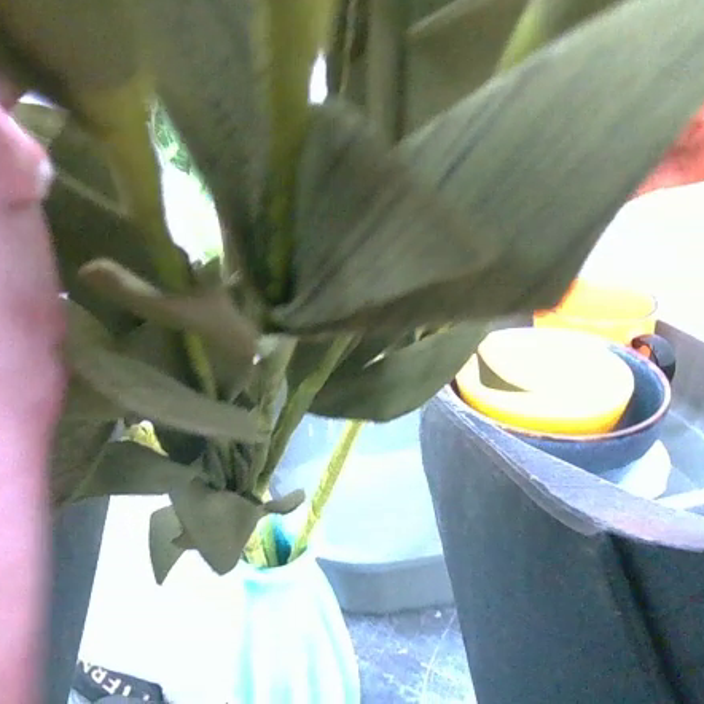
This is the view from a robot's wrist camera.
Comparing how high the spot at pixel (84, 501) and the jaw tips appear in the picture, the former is lower.
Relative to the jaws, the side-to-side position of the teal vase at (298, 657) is 0.9 cm right.
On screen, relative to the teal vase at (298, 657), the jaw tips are higher.
